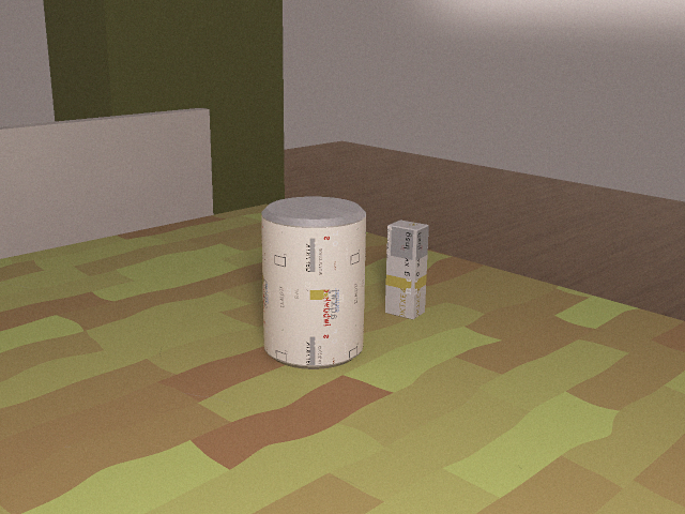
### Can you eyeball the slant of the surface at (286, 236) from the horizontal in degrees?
90 degrees

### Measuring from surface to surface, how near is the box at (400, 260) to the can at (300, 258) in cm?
6 cm

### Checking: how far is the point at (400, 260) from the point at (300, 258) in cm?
13 cm

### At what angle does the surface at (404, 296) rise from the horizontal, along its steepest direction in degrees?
90 degrees

